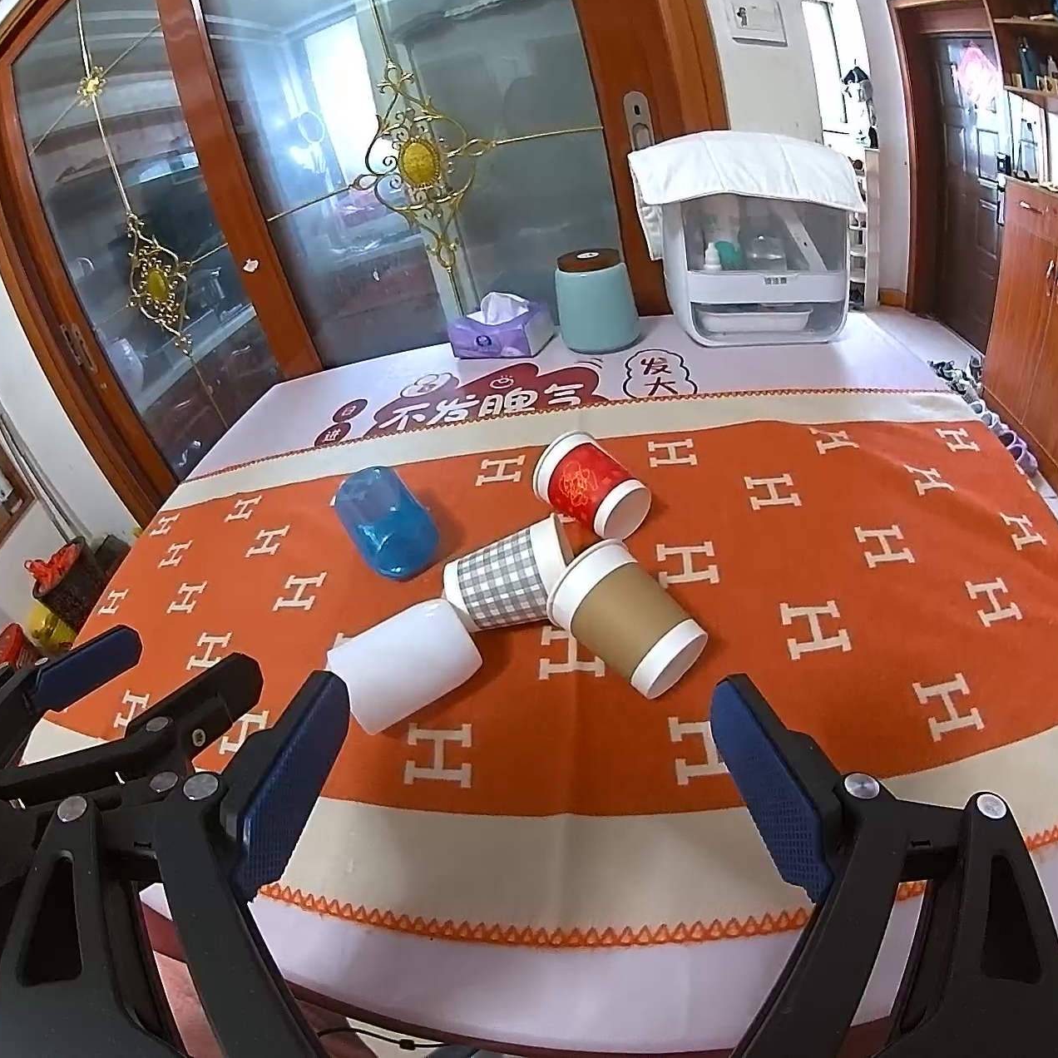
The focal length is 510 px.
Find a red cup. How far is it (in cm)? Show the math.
Position in the image: (579, 477)
Opposite edges: (545, 449), (634, 530)
Apparent size = sqrt((634 - 545)^2 + (530 - 449)^2) = 120 px
Actual size ≈ 9.9 cm
Depth = focal length * actual size / apparent size = 510 * 9.9 / 120 = 42.1 cm
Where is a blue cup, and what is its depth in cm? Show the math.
Position in the image: (393, 534)
Opposite edges: (354, 544), (418, 502)
Apparent size = sqrt((418 - 354)^2 + (544 - 502)^2) = 77 px
Actual size ≈ 6.7 cm
Depth = focal length * actual size / apparent size = 510 * 6.7 / 77 = 44.4 cm
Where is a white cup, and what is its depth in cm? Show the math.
Position in the image: (393, 669)
Opposite edges: (382, 622), (427, 704)
Apparent size = sqrt((427 - 382)^2 + (704 - 622)^2) = 94 px
Actual size ≈ 6.2 cm
Depth = focal length * actual size / apparent size = 510 * 6.2 / 94 = 33.6 cm
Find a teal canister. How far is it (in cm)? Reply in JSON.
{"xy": [597, 308], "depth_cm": 64.3}
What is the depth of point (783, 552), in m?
0.37
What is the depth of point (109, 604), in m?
0.52
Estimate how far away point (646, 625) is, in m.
0.29
